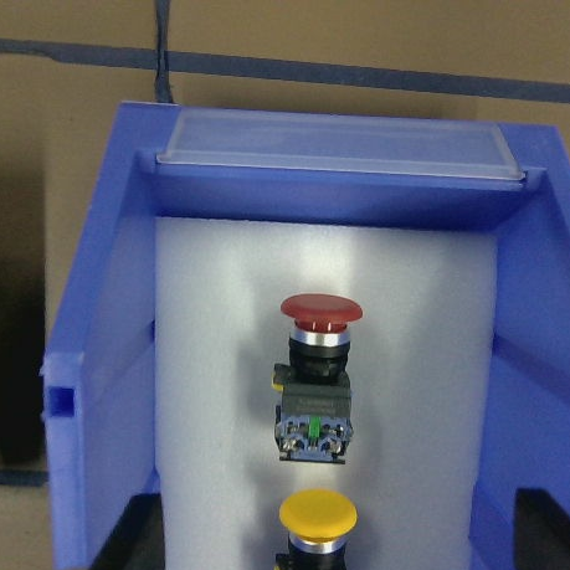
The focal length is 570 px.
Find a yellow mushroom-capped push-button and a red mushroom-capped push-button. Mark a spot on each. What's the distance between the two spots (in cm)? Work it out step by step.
Yellow mushroom-capped push-button: at (317, 514), depth ~ 28.9 cm
Red mushroom-capped push-button: at (319, 313), depth ~ 26.1 cm
Offset in the image plane ~ 10.2 cm
Depth offset = 28.9 - 26.1 = 2.8 cm
Total distance = sqrt(offset in the image plane**2 + depth offset**2) = sqrt(10.2**2 + 2.8**2) = 10.6 cm
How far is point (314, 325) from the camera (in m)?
0.262
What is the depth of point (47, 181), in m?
0.308
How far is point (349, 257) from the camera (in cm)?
29.2
